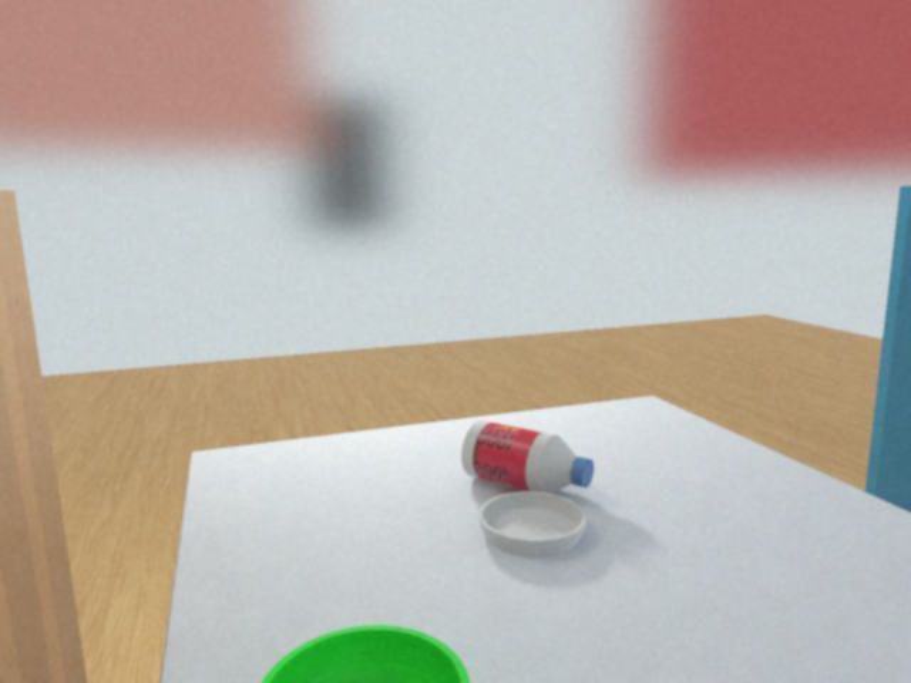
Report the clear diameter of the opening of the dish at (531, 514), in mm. 92 mm
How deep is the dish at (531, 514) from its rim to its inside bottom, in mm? 14 mm
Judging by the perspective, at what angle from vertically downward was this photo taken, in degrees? 78°
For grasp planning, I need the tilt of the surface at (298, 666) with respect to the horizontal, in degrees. 85°
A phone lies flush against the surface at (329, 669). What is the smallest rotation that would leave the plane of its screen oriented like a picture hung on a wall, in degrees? 16°
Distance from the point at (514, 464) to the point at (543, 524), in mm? 78 mm
